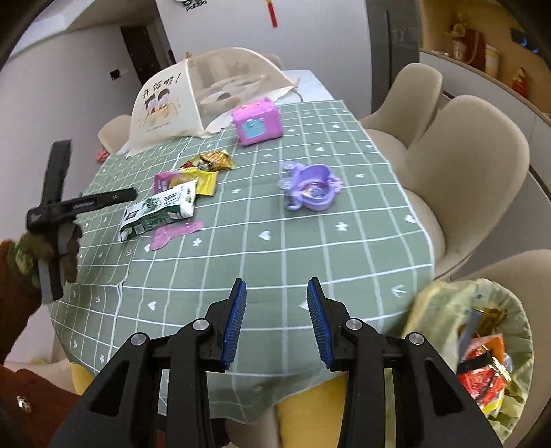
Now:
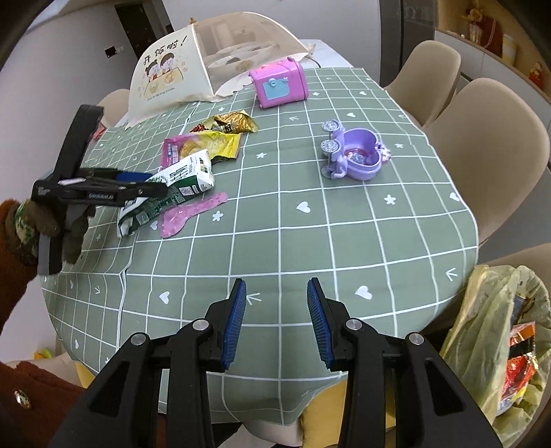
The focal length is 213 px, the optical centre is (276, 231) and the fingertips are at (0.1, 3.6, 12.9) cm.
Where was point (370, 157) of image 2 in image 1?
[326, 190]
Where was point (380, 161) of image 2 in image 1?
[332, 193]
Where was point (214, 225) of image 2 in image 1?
[194, 249]
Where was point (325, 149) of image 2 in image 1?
[281, 186]
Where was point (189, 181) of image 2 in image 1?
[175, 209]
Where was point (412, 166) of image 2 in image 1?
[369, 194]
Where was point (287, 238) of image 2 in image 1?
[249, 261]
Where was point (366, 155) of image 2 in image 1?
[325, 187]
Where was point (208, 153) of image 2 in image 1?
[195, 185]
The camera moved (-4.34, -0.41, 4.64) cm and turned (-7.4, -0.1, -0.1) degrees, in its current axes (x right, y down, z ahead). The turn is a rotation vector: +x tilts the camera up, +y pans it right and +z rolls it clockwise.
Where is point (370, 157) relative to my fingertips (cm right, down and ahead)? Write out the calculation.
In image 1: (326, 190)
Lens distortion: too large to triangulate
Depth by eye ≈ 22.0 cm
Right of the camera ≈ 11.0 cm
Down from the camera ≈ -8.6 cm
From the fingertips = (right, down, depth) − fingertips = (11.0, -8.6, 22.0) − (0.1, 3.6, 12.9) = (10.9, -12.2, 9.1) cm
Between the fingers? no
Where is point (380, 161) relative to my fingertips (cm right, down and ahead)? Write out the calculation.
In image 1: (332, 193)
Lens distortion: too large to triangulate
Depth by eye ≈ 20.2 cm
Right of the camera ≈ 11.3 cm
Down from the camera ≈ -7.6 cm
From the fingertips = (right, down, depth) − fingertips = (11.3, -7.6, 20.2) − (0.1, 3.6, 12.9) = (11.2, -11.2, 7.3) cm
Between the fingers? no
